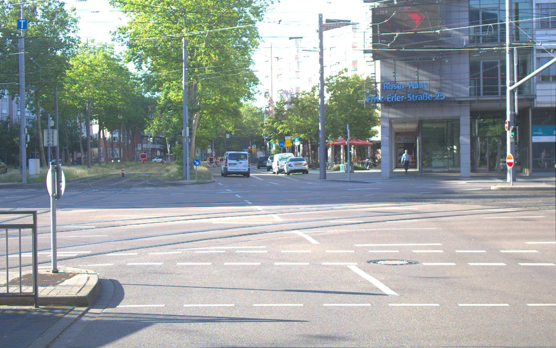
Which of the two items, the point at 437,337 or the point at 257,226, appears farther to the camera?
the point at 257,226

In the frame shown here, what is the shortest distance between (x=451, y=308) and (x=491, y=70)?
54.2 metres

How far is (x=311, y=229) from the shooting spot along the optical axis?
21.4 meters

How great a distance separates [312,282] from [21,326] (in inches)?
169

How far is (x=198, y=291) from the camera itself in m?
11.5

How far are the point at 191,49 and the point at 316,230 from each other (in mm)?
59276

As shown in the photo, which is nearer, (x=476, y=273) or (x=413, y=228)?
(x=476, y=273)

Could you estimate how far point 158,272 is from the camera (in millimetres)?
13350

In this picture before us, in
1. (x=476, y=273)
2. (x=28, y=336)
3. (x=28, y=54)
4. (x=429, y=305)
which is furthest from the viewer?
(x=28, y=54)

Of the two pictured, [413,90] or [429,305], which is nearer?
[429,305]

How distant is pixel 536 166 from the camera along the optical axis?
63.2 m

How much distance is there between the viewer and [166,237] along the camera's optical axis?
63.4ft

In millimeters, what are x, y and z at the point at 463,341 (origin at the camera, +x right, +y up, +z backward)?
(1570, -1426, -8323)

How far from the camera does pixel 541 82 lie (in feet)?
202

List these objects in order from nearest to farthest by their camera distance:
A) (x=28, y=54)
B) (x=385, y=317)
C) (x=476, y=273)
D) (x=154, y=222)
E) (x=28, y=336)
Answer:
(x=28, y=336) → (x=385, y=317) → (x=476, y=273) → (x=154, y=222) → (x=28, y=54)

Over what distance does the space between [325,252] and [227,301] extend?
222 inches

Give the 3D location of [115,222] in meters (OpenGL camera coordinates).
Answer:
(-3.84, -1.24, -23.76)

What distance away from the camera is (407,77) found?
211 ft

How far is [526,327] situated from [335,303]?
2156 mm

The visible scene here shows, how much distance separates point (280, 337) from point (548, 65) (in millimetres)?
54849

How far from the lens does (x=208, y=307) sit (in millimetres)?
10207

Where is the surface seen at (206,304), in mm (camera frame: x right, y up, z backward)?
(-733, -1410, -10501)

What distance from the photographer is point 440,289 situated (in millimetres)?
11702
